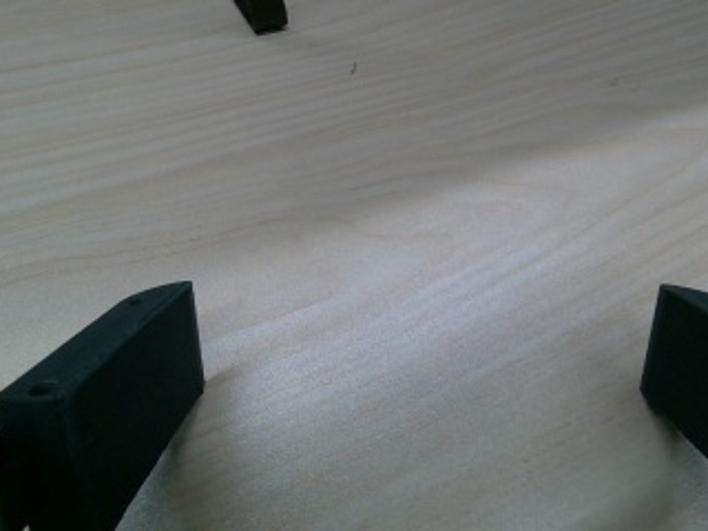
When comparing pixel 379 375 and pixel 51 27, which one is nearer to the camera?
pixel 379 375

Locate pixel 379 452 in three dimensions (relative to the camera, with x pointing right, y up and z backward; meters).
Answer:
(0.006, -0.044, -0.113)

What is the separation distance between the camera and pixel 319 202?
0.17 meters

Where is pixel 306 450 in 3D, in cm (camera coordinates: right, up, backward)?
(-1.1, -4.4, -11.4)

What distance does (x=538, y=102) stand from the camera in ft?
0.67

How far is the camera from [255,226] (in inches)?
6.36

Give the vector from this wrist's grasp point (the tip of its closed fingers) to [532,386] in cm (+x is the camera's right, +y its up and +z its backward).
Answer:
(3.1, -2.3, -0.8)

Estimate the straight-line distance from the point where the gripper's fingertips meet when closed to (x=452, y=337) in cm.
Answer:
2.6

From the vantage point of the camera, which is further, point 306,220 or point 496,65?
point 496,65

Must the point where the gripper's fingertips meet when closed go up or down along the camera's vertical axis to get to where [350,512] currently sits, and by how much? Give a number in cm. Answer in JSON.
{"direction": "down", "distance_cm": 4.7}

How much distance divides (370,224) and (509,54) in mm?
133

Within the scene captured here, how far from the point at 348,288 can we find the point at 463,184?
0.201 feet

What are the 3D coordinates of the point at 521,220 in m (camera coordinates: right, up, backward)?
(0.056, 0.015, -0.159)

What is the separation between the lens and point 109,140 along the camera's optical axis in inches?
7.67

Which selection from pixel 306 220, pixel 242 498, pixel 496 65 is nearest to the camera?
pixel 242 498

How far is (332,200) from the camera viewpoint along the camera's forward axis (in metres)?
0.17

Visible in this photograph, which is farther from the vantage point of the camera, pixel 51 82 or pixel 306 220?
pixel 51 82

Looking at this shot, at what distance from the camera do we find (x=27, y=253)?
0.16m

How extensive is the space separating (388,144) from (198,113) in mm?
82

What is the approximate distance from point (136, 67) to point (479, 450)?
0.733 ft

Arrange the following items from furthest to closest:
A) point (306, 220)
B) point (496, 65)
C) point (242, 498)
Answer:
point (496, 65) > point (306, 220) > point (242, 498)

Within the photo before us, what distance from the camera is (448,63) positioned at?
225 mm

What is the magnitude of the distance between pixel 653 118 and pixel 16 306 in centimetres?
23.9

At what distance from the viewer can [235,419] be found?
0.10m

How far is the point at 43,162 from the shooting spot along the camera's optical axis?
187 mm

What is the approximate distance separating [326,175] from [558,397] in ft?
0.35

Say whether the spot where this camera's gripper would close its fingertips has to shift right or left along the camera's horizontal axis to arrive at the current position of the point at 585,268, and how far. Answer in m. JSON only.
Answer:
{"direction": "right", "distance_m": 0.057}
